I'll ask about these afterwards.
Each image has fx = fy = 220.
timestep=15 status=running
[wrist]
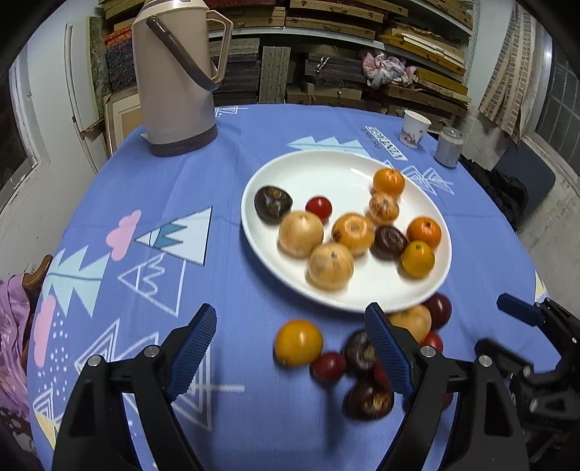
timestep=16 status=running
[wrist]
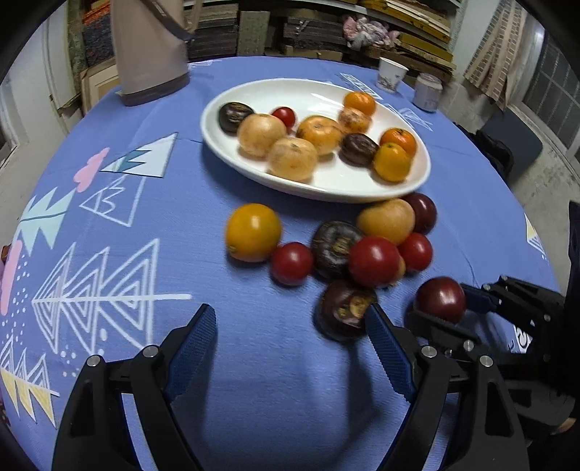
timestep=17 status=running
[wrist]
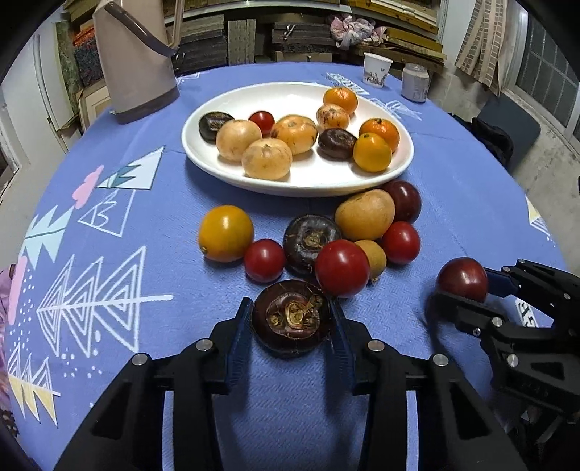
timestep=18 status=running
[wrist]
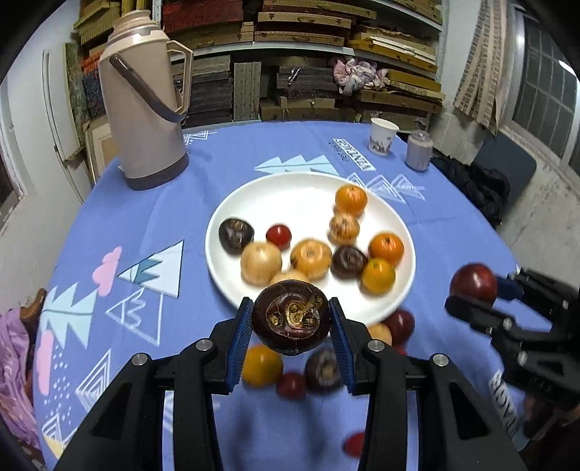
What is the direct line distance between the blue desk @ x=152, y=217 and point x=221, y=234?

16.7 centimetres

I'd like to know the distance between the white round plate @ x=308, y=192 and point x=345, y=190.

6.6 centimetres

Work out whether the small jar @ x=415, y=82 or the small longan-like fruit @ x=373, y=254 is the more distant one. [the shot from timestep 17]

The small jar

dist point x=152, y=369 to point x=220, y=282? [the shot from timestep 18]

14.9 centimetres

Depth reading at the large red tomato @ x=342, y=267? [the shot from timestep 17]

10.9 centimetres

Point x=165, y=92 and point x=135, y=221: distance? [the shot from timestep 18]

24.6 centimetres

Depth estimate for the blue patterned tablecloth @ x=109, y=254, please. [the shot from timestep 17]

15.4 centimetres

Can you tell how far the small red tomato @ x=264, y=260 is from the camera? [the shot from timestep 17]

13.4 centimetres

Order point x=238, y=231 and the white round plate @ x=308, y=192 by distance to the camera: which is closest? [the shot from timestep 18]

Point x=238, y=231

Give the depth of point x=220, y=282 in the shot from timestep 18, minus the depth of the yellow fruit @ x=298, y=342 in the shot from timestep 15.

5.8 centimetres

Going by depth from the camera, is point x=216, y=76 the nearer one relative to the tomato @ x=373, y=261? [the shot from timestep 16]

No

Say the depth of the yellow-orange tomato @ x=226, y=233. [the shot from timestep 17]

13.3 centimetres

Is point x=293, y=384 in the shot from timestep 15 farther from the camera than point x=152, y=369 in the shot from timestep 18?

Yes

